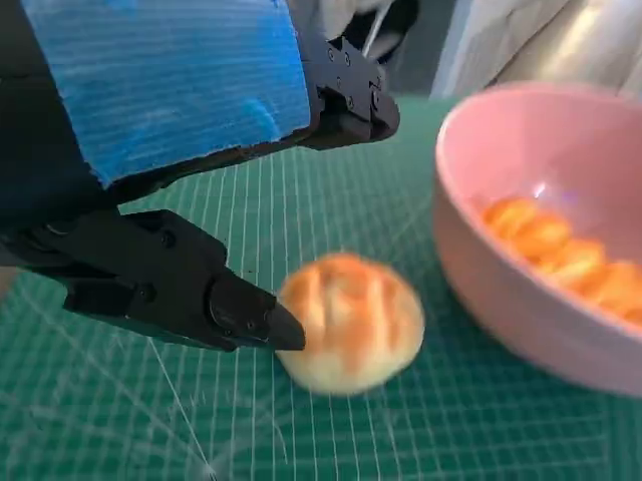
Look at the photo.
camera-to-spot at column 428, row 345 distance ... 0.230 metres
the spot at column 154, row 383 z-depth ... 0.201 metres
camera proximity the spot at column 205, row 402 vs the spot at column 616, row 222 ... The spot at column 205, row 402
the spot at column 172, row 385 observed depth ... 0.201 metres
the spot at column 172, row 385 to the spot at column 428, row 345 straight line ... 0.143 metres
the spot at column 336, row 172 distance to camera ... 0.334 metres
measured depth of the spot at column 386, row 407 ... 0.203 metres
